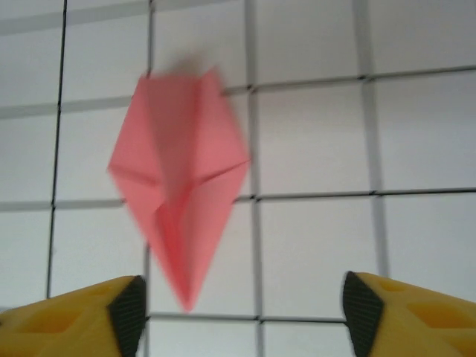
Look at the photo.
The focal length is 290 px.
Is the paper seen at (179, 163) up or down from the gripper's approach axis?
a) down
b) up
a
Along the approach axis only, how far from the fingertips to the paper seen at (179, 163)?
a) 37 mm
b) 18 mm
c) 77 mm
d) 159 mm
d
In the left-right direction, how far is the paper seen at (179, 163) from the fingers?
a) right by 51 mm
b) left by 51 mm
b
